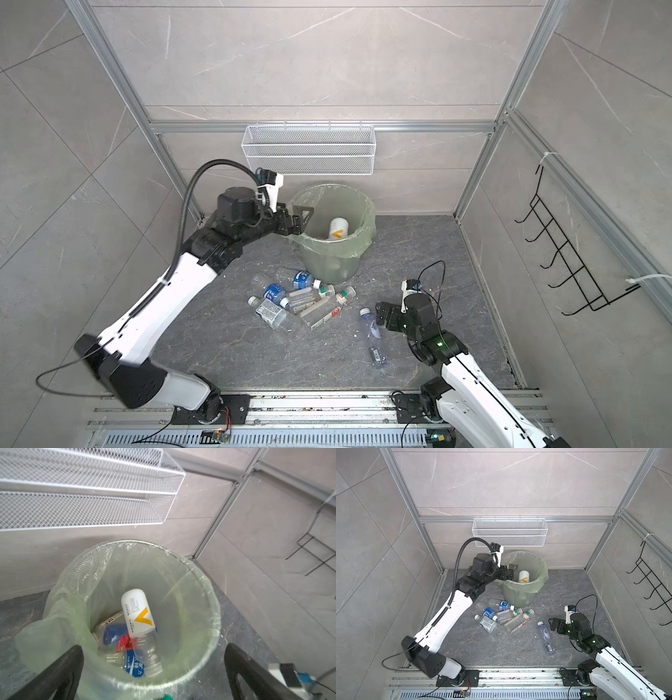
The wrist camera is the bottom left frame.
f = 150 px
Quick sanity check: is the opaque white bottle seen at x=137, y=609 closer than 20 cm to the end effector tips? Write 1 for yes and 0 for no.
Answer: 0
